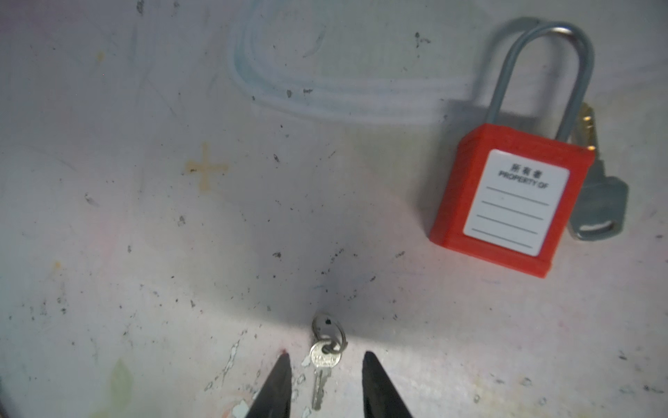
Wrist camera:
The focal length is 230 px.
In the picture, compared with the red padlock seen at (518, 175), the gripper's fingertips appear lower.
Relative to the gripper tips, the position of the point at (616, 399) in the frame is lower.
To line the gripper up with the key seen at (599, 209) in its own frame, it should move 0.117 m right and 0.050 m up.
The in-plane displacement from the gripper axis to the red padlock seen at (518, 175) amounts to 0.071 m right and 0.066 m up.
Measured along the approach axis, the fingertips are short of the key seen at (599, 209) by 0.029 m.
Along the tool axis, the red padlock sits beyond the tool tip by 0.021 m.
